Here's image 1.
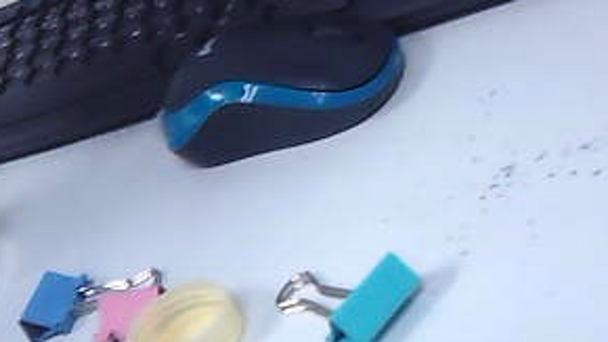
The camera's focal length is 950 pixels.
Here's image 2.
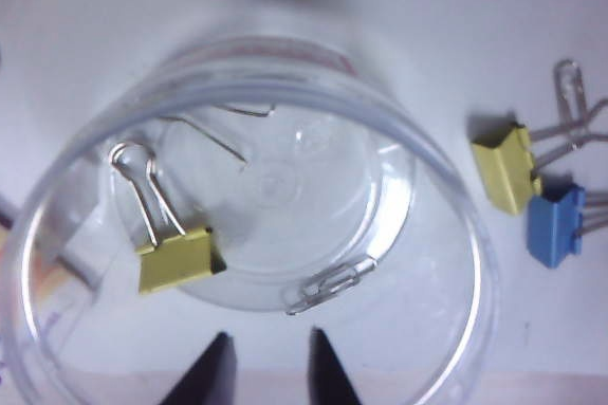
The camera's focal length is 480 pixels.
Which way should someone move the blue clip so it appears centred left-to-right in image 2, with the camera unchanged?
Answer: left
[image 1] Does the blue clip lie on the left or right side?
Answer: left
